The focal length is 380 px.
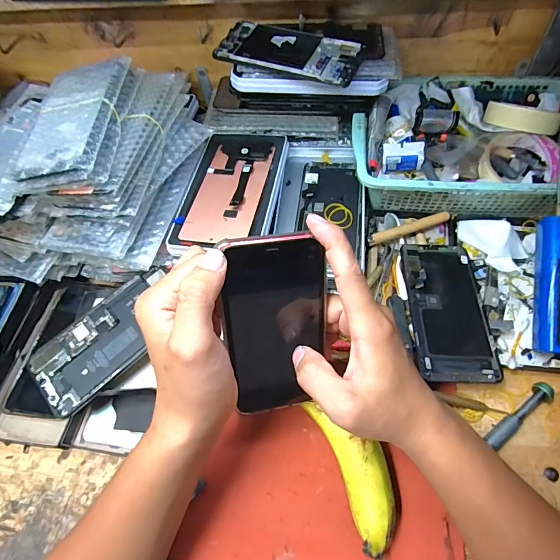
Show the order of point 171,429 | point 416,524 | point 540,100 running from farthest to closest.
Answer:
point 540,100 > point 416,524 > point 171,429

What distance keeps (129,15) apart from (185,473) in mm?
504

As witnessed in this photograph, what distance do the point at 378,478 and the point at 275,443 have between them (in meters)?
0.096

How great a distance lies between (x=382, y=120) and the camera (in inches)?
17.86

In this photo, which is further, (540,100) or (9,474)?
(540,100)

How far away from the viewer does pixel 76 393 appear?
0.354 m

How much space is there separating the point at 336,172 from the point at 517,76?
0.841 feet

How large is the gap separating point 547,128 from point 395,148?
17.0cm

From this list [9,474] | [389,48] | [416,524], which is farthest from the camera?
[389,48]

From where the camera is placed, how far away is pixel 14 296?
0.417 meters

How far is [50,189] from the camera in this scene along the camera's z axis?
0.342 metres

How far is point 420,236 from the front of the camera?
43.3 centimetres

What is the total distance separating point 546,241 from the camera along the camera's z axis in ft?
1.164

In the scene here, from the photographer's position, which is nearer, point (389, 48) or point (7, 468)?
point (7, 468)

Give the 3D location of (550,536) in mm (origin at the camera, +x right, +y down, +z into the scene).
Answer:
(171, 162, 233)

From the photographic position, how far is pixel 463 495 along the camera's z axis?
0.244 m

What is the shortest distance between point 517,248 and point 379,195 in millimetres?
165

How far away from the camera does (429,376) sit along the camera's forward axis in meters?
0.333

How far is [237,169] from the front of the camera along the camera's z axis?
0.440 meters

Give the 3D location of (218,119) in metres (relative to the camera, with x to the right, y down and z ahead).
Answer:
(-0.076, -0.202, 0.478)

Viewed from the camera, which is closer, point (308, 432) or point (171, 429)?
point (171, 429)

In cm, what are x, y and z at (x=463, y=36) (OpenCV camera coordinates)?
(21.4, -28.3, 42.8)

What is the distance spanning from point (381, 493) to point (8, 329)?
388mm
